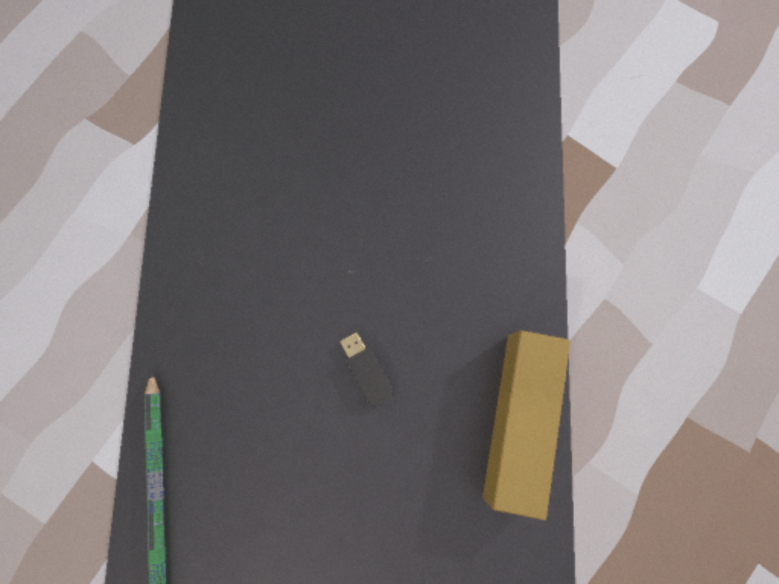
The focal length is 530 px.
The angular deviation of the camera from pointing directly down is 10°.
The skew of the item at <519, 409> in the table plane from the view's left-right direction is 79°.
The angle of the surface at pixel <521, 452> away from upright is 90°.
